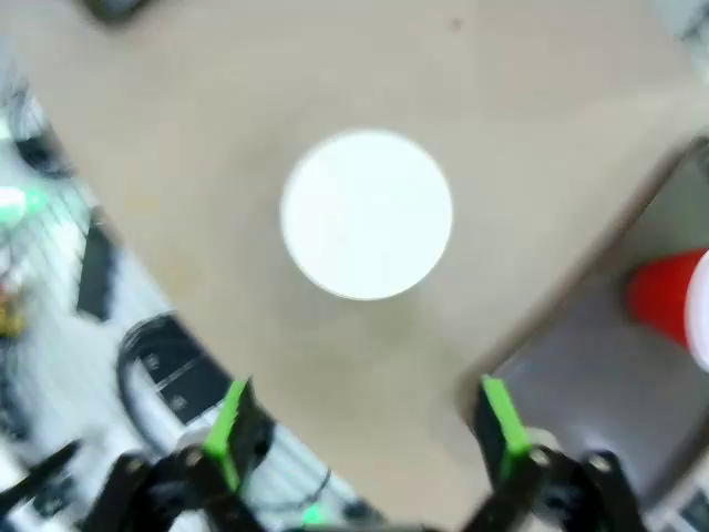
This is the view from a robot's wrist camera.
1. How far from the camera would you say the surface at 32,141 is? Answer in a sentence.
From the lens, the surface at 32,141 is about 42.8 cm away.
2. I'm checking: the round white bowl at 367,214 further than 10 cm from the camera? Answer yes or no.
yes
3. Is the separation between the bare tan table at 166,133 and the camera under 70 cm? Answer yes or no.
yes
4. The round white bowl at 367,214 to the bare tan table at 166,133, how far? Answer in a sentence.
A straight line from the round white bowl at 367,214 to the bare tan table at 166,133 would be 20.3 cm long.
